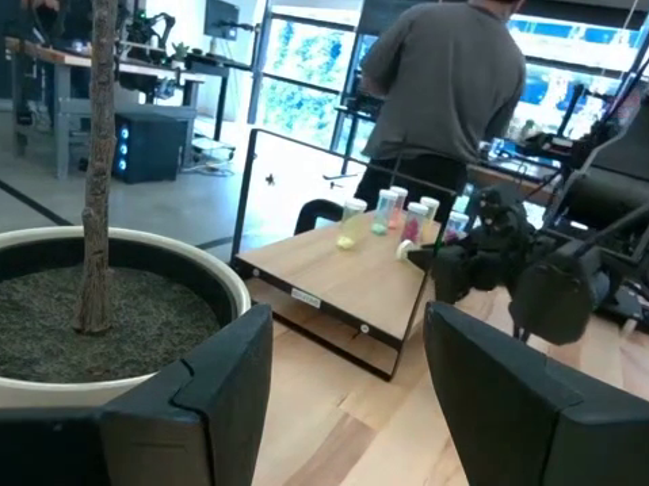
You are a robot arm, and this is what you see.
Pixel (549,96) vs pixel (370,349), which is nearer the lens? Tell me briefly.
=> Pixel (549,96) and pixel (370,349) differ in depth, and the closer of them is pixel (370,349).
Q: distance between pixel (8,106) and pixel (472,75)? Tell me briefly.
=> Measured point to point, pixel (8,106) and pixel (472,75) are 14.8 ft apart.
distance camera pixel (8,440)
Tell me briefly.
=> From where the picture was taken, pixel (8,440) is about 0.1 ft away.
Let me know whether pixel (8,106) is farther from the camera than 7.4 ft. True or false?
=> true
